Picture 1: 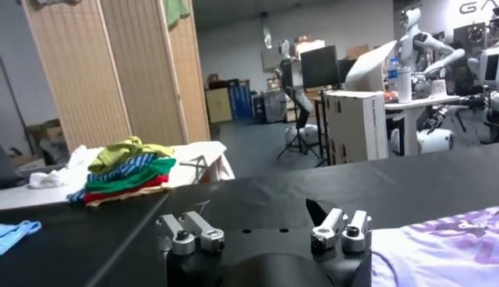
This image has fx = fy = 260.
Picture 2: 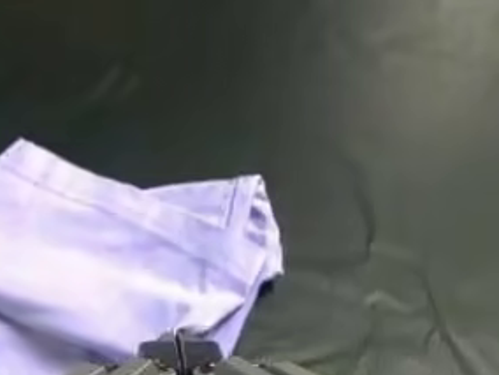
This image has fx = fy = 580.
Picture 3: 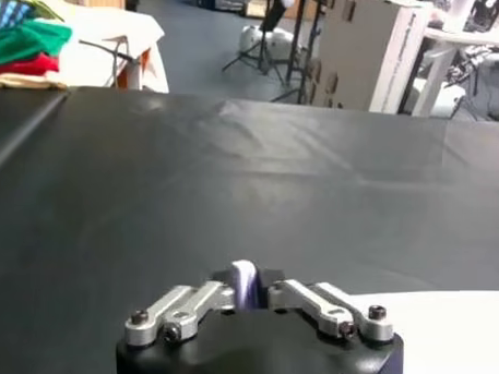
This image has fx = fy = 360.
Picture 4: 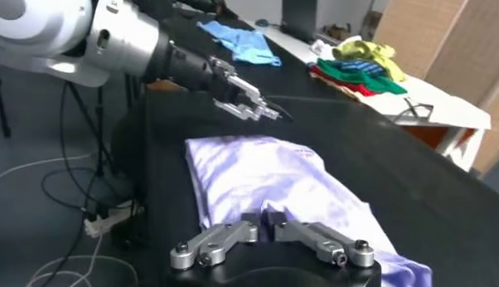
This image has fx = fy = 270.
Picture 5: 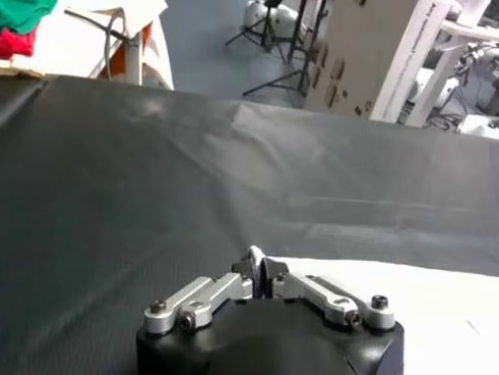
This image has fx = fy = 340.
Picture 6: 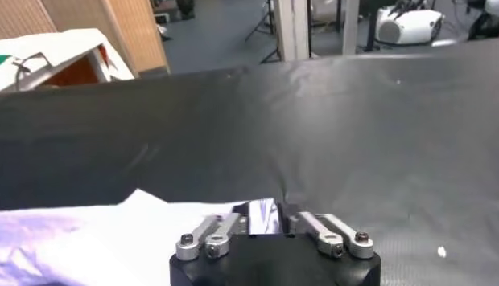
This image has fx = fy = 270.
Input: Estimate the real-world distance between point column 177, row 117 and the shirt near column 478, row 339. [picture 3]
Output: 0.38 m
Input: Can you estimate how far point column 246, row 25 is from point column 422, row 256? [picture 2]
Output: 0.23 m
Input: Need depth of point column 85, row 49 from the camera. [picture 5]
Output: 0.46 m
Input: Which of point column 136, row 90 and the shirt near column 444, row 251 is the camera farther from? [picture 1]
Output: Point column 136, row 90
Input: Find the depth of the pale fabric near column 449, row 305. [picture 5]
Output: 0.23 m
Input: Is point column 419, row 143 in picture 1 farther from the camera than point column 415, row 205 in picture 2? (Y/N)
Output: Y
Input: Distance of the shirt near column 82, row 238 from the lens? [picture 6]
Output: 0.24 m
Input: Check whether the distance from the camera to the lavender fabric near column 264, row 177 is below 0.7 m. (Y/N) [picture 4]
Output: Y
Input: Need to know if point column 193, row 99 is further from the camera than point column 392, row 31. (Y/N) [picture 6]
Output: N
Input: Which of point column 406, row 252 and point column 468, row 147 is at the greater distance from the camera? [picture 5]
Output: Point column 468, row 147
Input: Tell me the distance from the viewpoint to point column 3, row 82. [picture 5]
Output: 0.34 m
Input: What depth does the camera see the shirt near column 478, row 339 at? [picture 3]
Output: 0.24 m
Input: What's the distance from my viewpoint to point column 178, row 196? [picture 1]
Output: 0.64 m
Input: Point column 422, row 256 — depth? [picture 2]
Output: 0.31 m
